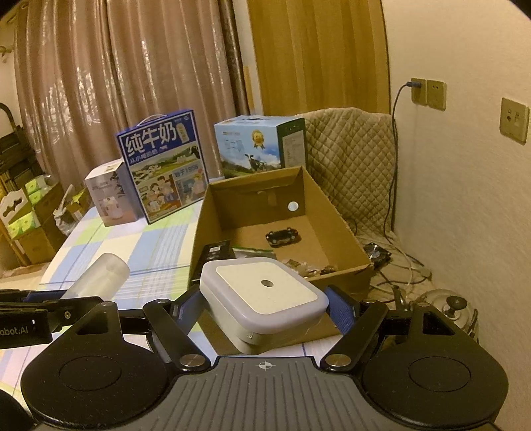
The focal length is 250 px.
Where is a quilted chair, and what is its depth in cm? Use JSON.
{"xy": [351, 159], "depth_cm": 82.9}
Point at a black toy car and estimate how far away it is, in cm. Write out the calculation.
Pixel: (282, 236)
Endpoints: (267, 241), (298, 234)
Size in the image = √((298 − 267)² + (241 − 234)²) = 32 px
True size ≈ 6.5 cm
Depth = focal length × true size ÷ size in the image = 250 × 6.5 ÷ 32 = 50.8 cm
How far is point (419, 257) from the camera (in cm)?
81.2
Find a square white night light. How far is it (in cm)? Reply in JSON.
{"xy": [265, 295], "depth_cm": 11.3}
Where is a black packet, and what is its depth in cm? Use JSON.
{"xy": [215, 250], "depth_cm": 36.2}
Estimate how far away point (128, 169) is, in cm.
56.8
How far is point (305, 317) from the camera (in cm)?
10.5
